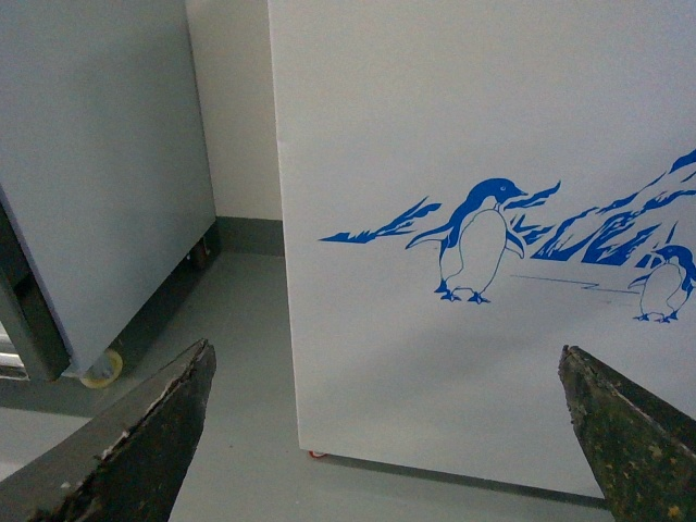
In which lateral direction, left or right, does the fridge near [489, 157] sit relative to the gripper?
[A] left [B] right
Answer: [B]
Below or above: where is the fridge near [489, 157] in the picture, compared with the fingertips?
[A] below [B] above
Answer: [B]
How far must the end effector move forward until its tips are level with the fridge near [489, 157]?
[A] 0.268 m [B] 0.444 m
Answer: [A]
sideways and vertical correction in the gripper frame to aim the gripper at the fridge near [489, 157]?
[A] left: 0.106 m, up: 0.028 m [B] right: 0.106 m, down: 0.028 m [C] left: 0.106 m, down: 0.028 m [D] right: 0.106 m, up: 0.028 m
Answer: [B]
